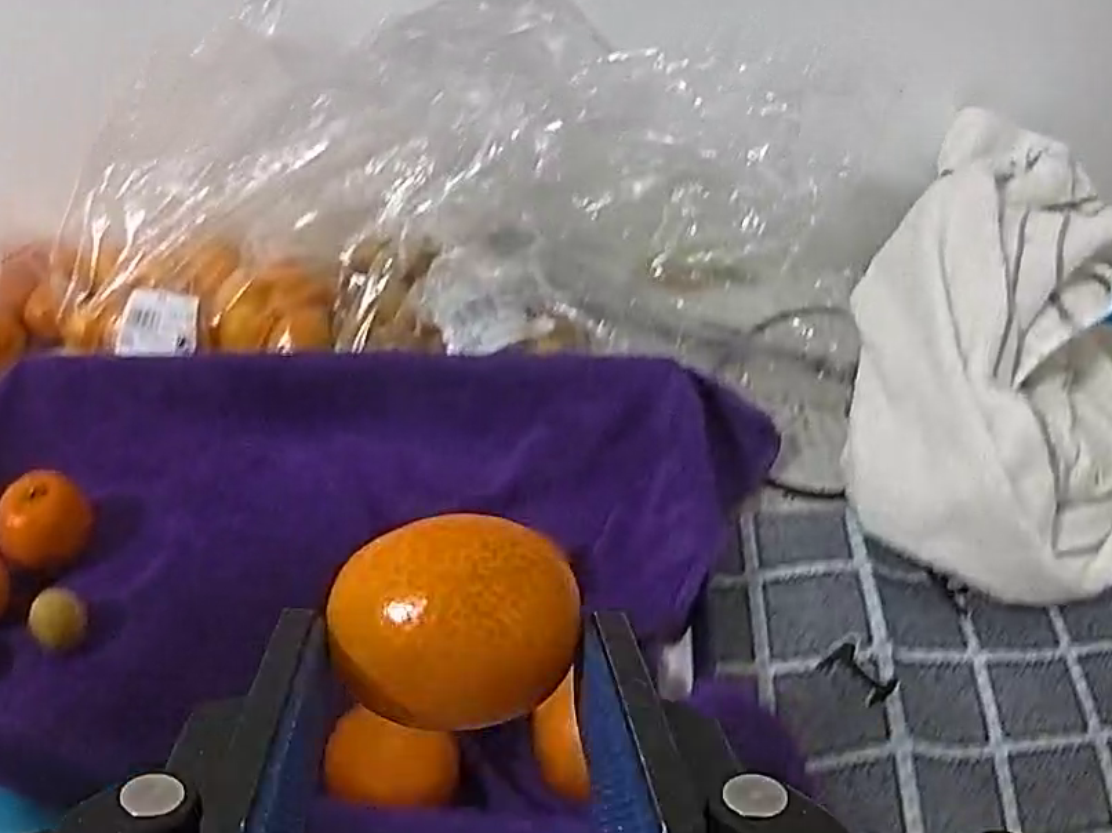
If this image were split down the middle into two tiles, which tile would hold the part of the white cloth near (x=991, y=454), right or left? right
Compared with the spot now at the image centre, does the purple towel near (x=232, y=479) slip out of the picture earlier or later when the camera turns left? later
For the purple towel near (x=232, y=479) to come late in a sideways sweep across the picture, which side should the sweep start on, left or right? right
